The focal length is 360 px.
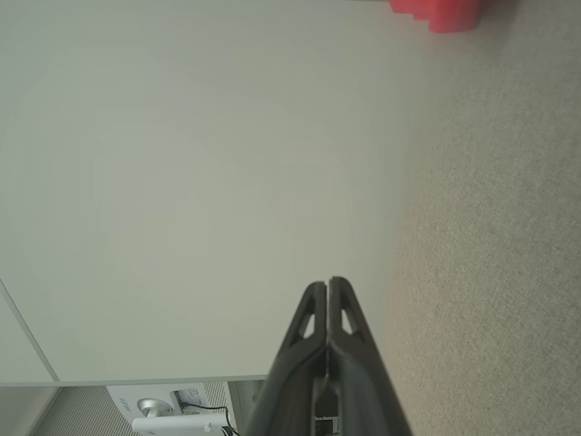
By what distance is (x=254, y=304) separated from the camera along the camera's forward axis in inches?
37.11

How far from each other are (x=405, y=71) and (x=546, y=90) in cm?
55.7

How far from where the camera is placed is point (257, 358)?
1.023m

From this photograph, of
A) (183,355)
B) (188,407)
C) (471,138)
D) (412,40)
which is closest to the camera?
(471,138)

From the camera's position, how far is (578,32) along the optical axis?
0.157 meters

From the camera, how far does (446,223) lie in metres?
0.295

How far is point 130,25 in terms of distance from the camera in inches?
27.62

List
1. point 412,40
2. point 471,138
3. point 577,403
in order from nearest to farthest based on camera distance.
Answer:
point 577,403, point 471,138, point 412,40

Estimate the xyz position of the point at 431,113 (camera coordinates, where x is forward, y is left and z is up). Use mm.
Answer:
(343, -135, 100)

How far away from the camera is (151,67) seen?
0.729 metres

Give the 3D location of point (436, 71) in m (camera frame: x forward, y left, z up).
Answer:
(0.332, -0.134, 0.135)

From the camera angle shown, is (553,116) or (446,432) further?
(446,432)

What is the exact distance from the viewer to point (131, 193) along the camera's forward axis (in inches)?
32.75

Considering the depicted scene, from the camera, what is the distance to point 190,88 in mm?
740

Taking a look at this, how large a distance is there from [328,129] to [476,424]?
60.9cm

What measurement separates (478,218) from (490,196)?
21mm

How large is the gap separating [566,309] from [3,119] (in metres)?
0.966

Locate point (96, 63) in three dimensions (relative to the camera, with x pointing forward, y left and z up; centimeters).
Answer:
(73.1, 35.9, 28.4)

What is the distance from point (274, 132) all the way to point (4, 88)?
519 millimetres

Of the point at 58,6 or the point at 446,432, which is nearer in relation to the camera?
the point at 446,432

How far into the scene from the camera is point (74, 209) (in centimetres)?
85.1

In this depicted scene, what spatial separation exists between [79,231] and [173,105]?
14.84 inches

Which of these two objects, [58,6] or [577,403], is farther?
[58,6]
